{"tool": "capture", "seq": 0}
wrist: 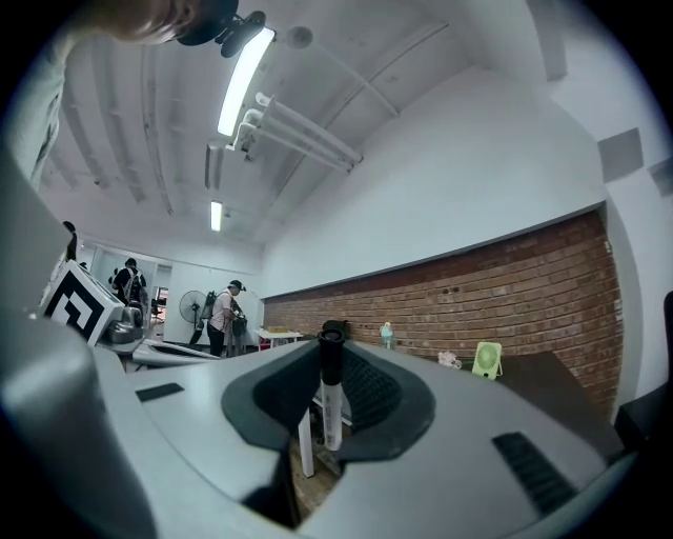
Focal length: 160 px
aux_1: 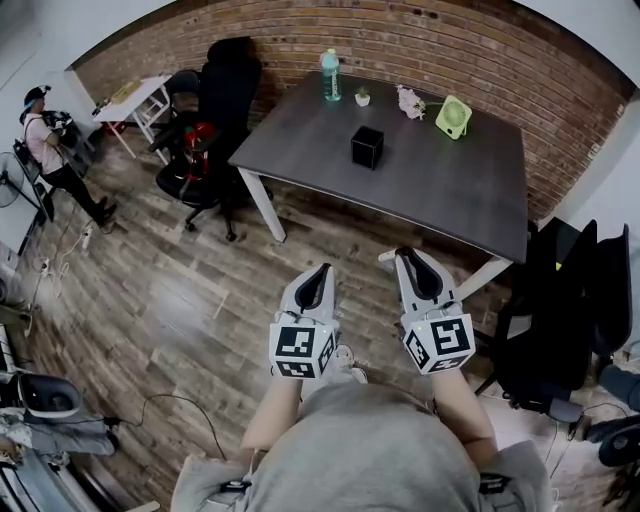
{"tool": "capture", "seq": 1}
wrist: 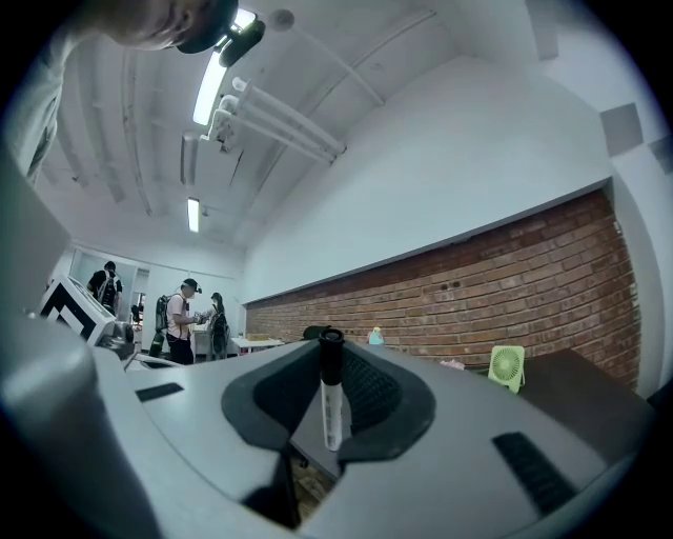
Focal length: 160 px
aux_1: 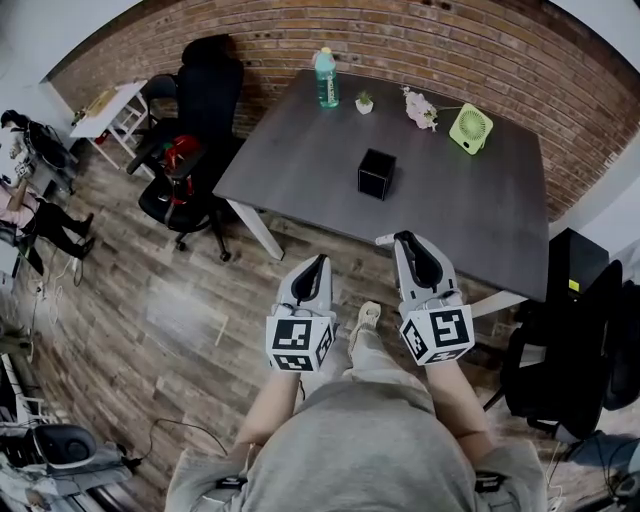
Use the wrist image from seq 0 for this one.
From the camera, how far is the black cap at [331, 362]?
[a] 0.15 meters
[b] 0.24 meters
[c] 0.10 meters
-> [c]
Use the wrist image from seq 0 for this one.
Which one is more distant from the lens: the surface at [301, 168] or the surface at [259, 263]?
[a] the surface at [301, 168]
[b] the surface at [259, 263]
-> [b]
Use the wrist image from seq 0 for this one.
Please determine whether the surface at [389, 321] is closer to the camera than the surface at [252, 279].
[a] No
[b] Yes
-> [b]
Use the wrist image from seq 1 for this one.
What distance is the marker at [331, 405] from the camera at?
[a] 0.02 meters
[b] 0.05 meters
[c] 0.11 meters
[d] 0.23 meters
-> [c]
